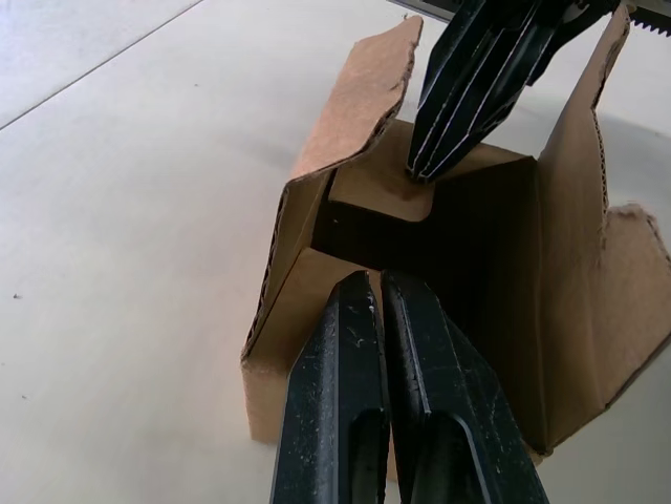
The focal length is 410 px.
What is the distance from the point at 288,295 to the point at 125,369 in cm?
7.7

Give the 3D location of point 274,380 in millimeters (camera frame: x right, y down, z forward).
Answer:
(-14, 28, 91)

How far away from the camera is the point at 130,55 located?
24.5 cm

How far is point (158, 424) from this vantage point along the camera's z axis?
0.423ft

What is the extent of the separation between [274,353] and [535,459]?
5.9cm

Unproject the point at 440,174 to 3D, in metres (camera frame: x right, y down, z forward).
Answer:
(0.033, -0.024, 0.132)

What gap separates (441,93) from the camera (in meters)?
0.13

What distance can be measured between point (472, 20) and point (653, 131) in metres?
0.24

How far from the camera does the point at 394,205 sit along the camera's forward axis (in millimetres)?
134

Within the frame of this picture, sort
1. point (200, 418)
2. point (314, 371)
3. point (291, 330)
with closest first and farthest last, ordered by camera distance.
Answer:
1. point (314, 371)
2. point (291, 330)
3. point (200, 418)

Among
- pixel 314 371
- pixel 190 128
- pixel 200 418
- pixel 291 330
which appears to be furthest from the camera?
pixel 190 128

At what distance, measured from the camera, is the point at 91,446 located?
0.12 metres

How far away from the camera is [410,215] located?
134 mm

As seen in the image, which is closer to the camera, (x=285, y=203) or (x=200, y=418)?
(x=285, y=203)

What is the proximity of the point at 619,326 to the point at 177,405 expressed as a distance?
0.12 m

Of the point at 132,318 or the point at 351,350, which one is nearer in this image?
the point at 351,350

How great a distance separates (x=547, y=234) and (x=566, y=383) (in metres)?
0.04

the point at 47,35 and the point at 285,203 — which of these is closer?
the point at 285,203

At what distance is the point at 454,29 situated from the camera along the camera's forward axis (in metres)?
0.13

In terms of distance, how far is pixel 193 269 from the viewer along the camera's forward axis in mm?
168

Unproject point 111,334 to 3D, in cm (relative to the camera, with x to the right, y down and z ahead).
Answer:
(-8.0, 3.0, 14.7)

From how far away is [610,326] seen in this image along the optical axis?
7.2 centimetres

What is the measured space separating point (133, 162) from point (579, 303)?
0.20 m
